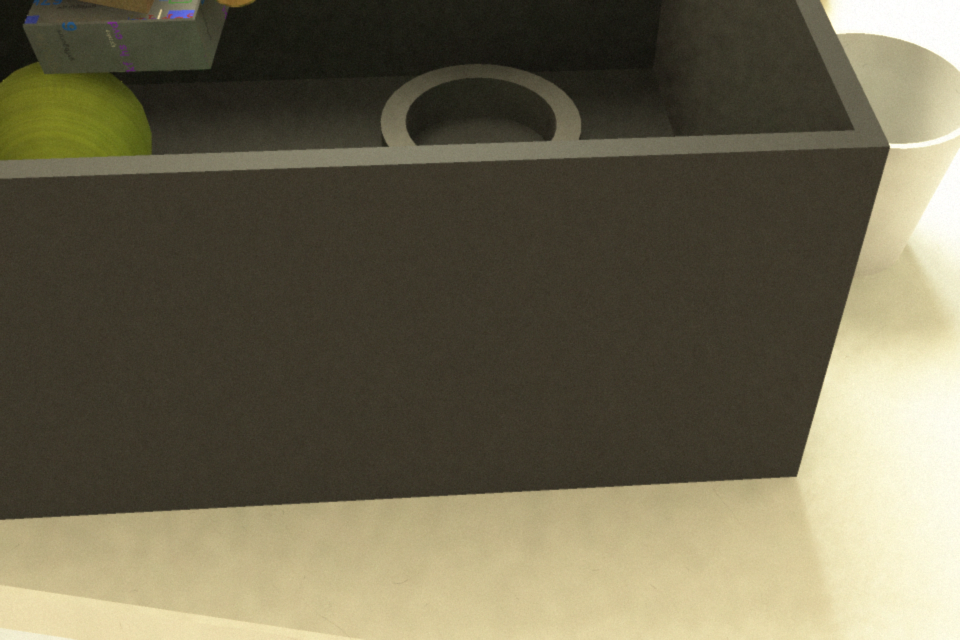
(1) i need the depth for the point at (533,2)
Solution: 29.2 inches from the camera.
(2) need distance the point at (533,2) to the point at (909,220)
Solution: 9.2 inches
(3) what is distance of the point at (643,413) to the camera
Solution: I'd say 21.2 inches.
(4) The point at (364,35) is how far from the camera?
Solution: Around 29.5 inches.
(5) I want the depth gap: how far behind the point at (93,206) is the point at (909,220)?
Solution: by 7.6 inches
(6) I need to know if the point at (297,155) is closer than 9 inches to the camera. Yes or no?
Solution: No
